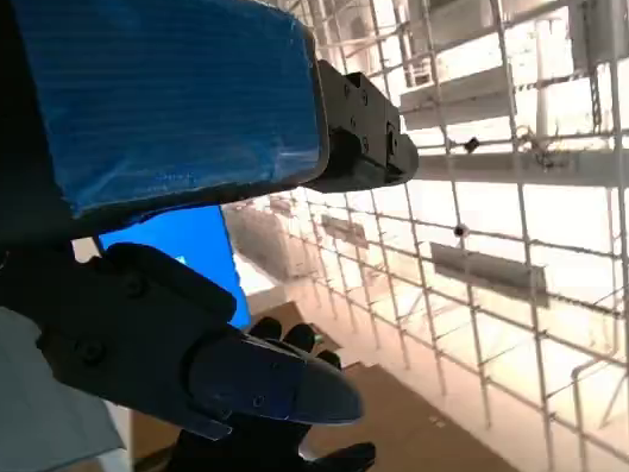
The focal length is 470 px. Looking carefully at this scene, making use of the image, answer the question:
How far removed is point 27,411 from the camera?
0.993m

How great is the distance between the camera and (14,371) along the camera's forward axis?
969 mm

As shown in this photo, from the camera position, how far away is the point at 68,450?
105.4 centimetres

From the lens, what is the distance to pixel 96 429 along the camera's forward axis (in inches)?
42.53

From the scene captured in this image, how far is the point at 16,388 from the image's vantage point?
3.194ft
